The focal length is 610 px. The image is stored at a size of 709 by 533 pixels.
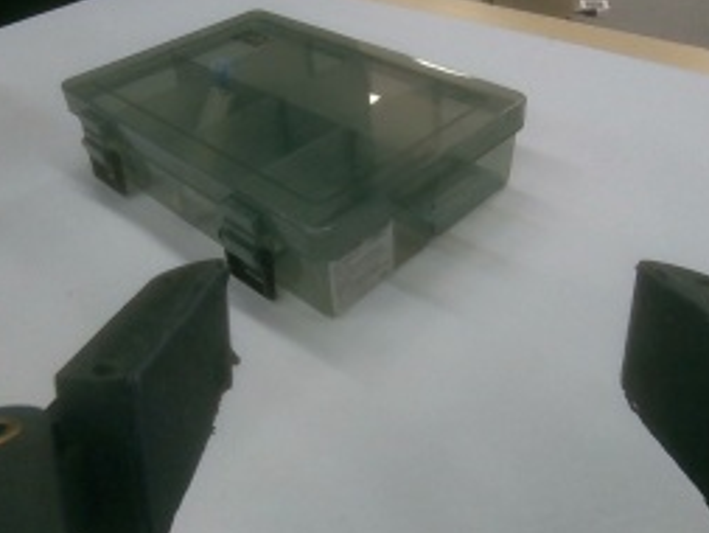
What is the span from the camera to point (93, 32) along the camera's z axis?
1.604 feet

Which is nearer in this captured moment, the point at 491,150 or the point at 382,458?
the point at 382,458

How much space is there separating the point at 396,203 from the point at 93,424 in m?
0.174

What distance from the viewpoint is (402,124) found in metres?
0.270

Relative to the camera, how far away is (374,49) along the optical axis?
1.080ft

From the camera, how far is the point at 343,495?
189 millimetres

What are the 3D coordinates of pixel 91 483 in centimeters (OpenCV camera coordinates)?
(-3.0, 2.5, 7.0)

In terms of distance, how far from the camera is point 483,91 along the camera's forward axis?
283 millimetres

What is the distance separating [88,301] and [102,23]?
33.6cm

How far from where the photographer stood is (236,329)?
0.798 ft

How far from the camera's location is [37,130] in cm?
37.5

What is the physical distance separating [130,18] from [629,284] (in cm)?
44.9

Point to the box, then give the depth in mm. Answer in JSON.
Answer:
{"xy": [301, 102], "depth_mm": 301}

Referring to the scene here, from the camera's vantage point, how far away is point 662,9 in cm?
219.7

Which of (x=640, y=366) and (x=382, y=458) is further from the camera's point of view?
(x=382, y=458)

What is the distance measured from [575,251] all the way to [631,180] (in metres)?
0.066

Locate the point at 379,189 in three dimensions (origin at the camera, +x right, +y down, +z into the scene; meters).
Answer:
(0.010, -0.029, 0.232)

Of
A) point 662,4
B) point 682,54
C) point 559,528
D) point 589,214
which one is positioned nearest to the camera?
point 559,528
